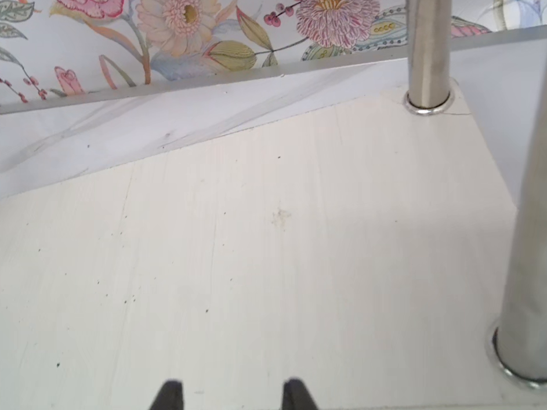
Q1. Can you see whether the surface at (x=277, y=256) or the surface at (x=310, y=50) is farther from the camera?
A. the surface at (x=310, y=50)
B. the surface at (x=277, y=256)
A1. A.

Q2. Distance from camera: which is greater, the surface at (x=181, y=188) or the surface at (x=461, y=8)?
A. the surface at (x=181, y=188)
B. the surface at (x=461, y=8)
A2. B.

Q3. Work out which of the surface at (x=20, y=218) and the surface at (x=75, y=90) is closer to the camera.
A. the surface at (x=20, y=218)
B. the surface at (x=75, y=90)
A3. A.

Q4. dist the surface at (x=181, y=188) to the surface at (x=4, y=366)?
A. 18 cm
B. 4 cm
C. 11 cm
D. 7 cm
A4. A.

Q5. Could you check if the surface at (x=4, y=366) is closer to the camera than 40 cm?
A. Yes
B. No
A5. A.

